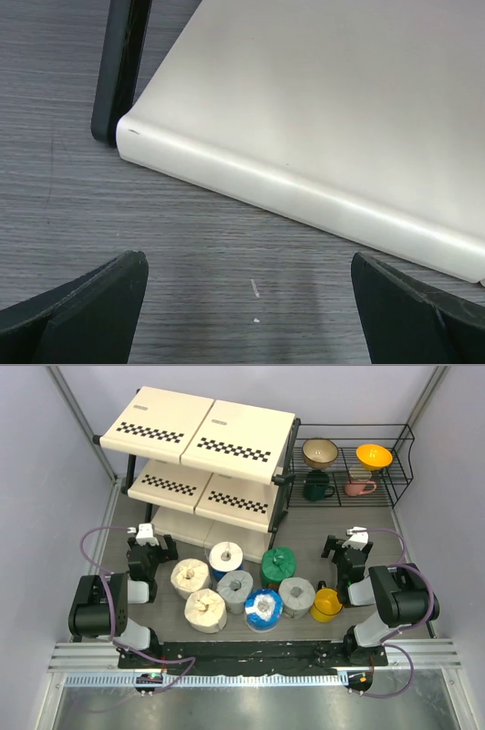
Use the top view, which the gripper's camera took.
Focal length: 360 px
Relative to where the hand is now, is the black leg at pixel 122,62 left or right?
left
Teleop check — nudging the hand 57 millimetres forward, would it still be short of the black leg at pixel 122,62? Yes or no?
yes
